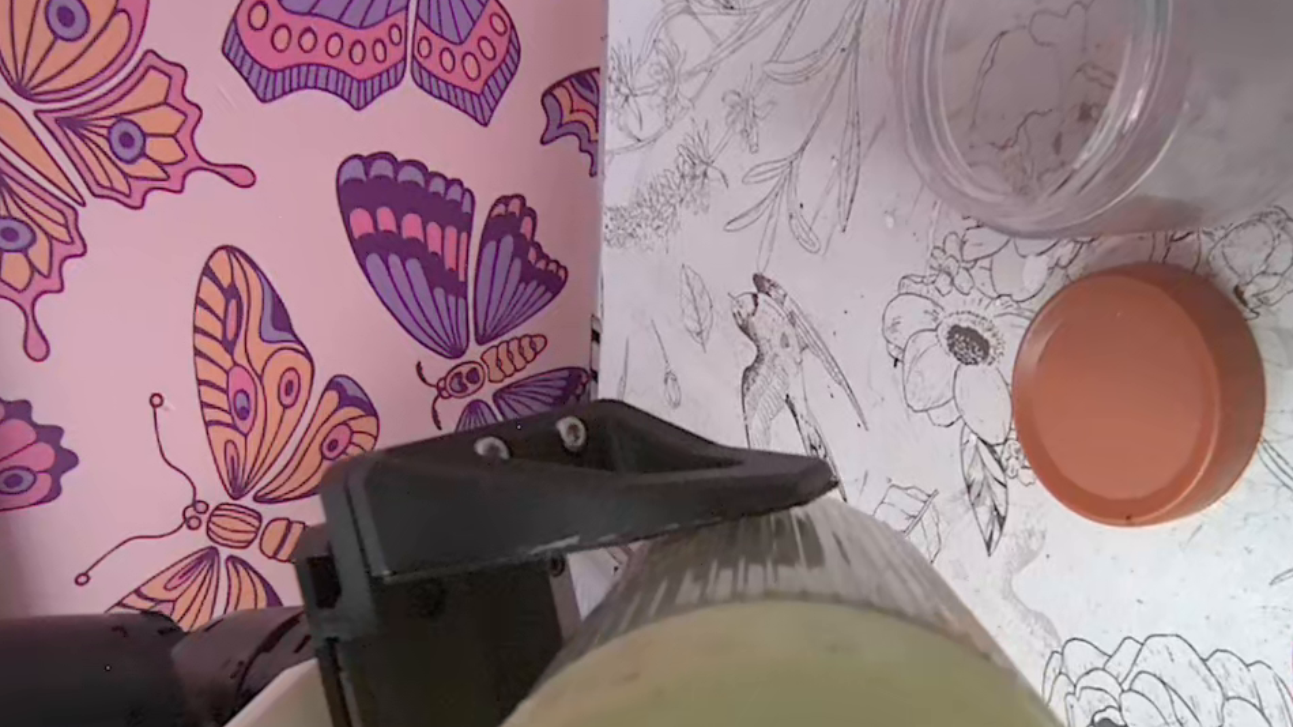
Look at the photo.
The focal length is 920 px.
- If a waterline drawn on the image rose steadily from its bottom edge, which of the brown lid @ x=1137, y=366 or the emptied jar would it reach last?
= the emptied jar
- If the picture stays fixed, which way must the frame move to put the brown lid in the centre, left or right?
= right
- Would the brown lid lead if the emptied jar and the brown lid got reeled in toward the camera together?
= no
